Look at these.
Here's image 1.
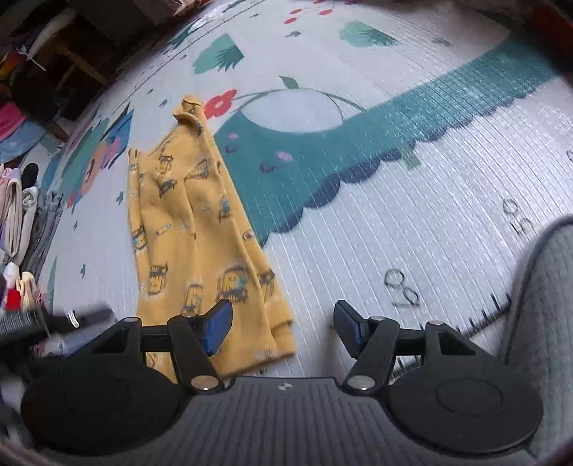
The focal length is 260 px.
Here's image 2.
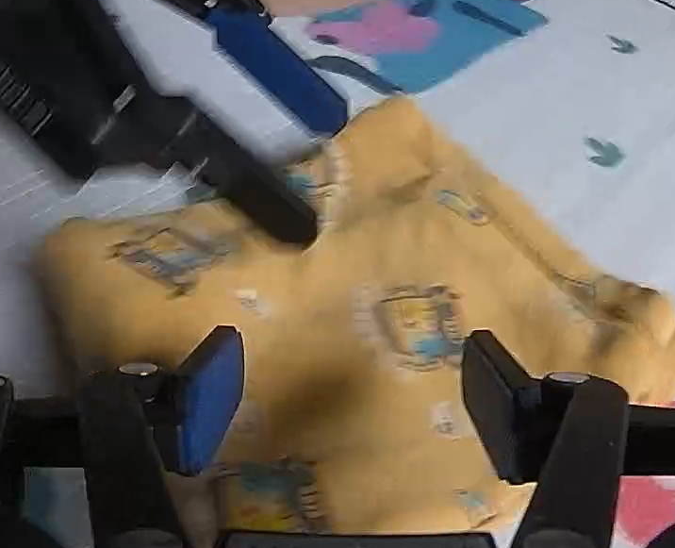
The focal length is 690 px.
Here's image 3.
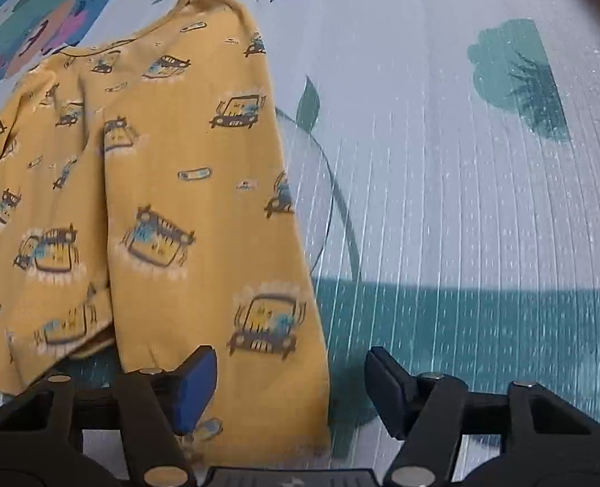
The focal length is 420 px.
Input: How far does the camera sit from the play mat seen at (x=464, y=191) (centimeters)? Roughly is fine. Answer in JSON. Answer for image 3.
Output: {"answer_cm": 18}
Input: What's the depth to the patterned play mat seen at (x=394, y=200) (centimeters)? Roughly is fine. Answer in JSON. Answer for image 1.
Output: {"answer_cm": 17}
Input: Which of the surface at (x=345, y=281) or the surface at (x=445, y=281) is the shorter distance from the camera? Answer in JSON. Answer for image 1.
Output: {"answer": "surface at (x=445, y=281)"}
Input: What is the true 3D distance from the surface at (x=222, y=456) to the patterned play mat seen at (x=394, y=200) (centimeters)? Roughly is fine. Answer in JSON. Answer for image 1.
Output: {"answer_cm": 17}
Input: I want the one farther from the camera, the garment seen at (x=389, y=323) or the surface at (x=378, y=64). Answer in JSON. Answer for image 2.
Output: {"answer": "surface at (x=378, y=64)"}
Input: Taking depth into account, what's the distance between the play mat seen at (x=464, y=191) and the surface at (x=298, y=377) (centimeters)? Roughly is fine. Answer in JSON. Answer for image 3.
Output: {"answer_cm": 11}
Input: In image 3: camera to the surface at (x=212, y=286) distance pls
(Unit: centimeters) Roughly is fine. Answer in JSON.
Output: {"answer_cm": 19}
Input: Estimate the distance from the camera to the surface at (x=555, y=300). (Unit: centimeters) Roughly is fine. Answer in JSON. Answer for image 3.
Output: {"answer_cm": 15}
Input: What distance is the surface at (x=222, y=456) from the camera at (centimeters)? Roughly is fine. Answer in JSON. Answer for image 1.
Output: {"answer_cm": 3}
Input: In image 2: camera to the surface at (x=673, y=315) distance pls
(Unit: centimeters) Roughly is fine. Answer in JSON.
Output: {"answer_cm": 20}
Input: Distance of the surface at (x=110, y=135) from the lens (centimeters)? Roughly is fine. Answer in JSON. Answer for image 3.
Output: {"answer_cm": 22}
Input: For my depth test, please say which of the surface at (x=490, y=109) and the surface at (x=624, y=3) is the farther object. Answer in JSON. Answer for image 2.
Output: {"answer": "surface at (x=624, y=3)"}
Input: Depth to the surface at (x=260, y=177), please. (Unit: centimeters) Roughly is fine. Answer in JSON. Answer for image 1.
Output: {"answer_cm": 23}
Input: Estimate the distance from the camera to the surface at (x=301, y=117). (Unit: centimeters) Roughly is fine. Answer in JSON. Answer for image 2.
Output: {"answer_cm": 24}
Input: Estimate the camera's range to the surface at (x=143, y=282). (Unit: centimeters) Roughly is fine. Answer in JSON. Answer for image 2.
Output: {"answer_cm": 20}
